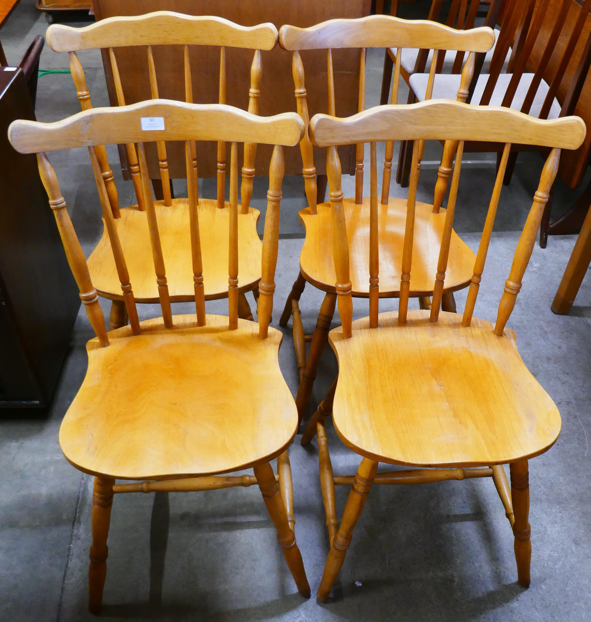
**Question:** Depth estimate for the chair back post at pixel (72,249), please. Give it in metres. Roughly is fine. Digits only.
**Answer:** 1.4

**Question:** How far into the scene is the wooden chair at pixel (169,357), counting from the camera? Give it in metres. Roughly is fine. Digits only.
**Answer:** 1.5

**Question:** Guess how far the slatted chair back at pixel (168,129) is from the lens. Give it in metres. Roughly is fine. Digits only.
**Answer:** 1.3

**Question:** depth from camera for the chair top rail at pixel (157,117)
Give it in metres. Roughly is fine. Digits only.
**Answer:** 1.3

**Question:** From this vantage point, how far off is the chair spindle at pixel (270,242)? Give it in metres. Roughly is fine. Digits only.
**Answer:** 1.4

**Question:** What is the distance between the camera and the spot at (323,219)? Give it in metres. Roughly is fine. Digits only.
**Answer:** 1.8

